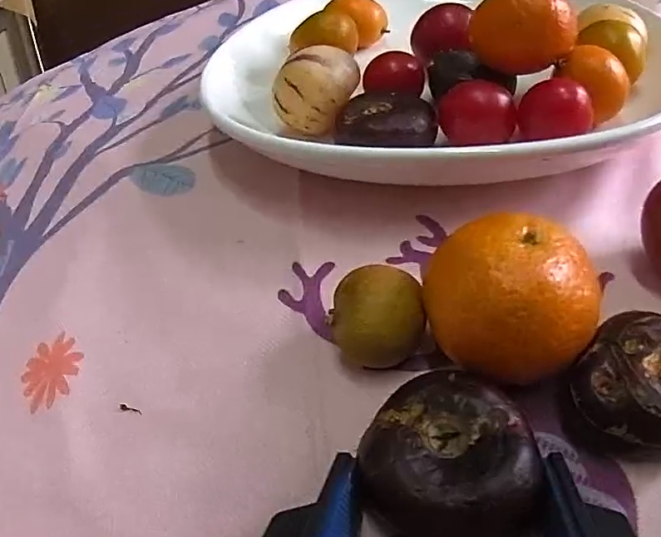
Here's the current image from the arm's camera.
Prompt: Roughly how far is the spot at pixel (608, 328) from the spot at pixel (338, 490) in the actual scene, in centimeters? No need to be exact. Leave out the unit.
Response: 8

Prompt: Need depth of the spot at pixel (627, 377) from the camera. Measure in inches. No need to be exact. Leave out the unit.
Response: 4

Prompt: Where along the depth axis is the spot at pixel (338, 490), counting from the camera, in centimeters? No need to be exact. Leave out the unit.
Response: 10

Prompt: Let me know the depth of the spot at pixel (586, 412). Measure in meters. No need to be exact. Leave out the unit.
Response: 0.11

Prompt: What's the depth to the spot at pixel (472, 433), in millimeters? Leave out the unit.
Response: 107

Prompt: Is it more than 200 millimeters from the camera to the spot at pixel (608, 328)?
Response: no

